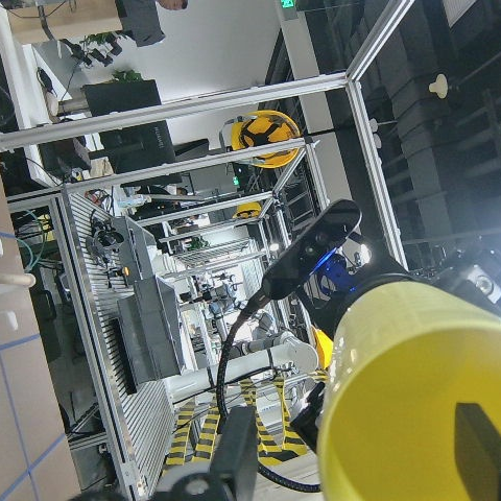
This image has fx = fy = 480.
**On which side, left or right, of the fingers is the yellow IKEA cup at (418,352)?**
I'm going with right.

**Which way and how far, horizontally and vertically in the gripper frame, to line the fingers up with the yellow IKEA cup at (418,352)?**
Move 23 mm to the right and 20 mm up.

